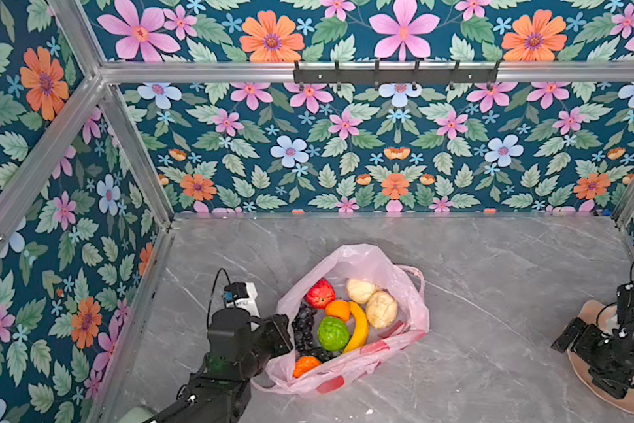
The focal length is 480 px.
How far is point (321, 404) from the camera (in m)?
0.919
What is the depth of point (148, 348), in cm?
100.1
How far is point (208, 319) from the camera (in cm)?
68.6
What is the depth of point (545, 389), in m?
0.944
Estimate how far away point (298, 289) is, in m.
0.929
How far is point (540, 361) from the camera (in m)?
0.981
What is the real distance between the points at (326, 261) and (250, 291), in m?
0.190
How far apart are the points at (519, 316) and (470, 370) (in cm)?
18.4
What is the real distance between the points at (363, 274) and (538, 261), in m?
0.437
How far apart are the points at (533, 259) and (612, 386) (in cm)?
40.1
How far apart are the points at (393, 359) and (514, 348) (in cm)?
25.7
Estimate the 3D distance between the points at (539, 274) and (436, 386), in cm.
38.5
